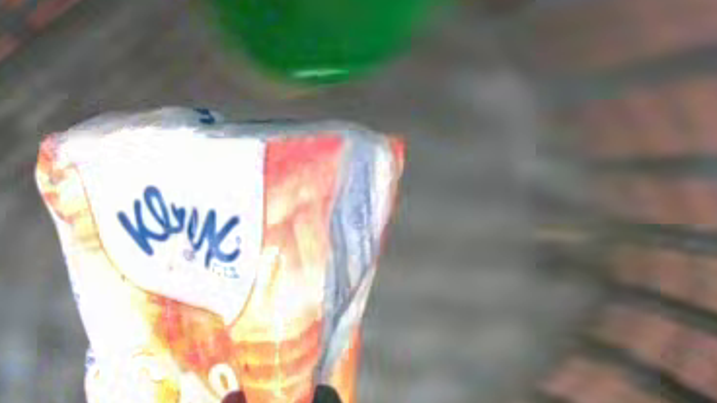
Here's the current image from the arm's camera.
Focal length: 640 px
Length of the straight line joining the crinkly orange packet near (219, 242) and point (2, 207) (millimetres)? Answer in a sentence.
A string stretched from the crinkly orange packet near (219, 242) to point (2, 207) would measure 176 millimetres.

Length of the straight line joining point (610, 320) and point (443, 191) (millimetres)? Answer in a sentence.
A string stretched from point (610, 320) to point (443, 191) would measure 85 millimetres.

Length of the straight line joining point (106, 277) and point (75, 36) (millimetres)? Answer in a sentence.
A string stretched from point (106, 277) to point (75, 36) would measure 145 millimetres.

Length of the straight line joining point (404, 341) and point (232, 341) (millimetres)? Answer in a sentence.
A string stretched from point (404, 341) to point (232, 341) would measure 174 millimetres.

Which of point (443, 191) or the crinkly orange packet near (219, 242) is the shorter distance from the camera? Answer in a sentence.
Measured from the camera, the closer of point (443, 191) and the crinkly orange packet near (219, 242) is the crinkly orange packet near (219, 242).

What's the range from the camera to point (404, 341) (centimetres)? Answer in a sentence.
The estimated depth of point (404, 341) from the camera is 26.7 centimetres.

